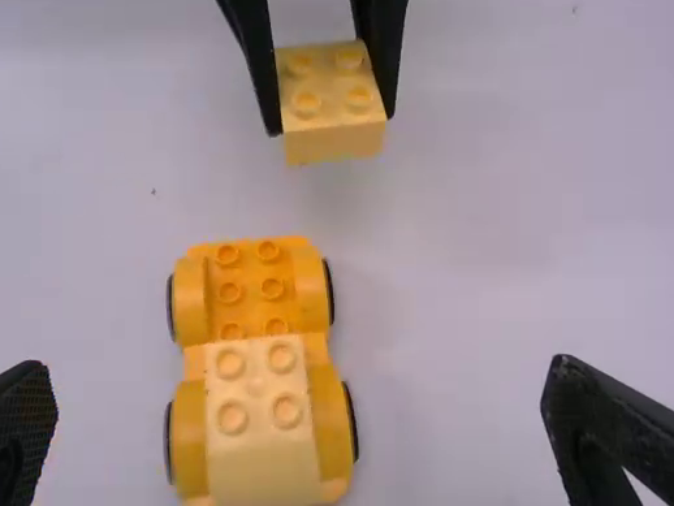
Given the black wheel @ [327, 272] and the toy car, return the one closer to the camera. toy car
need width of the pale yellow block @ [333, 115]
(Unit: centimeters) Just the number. 3.1
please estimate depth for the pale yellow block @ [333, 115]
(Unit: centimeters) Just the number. 15.8
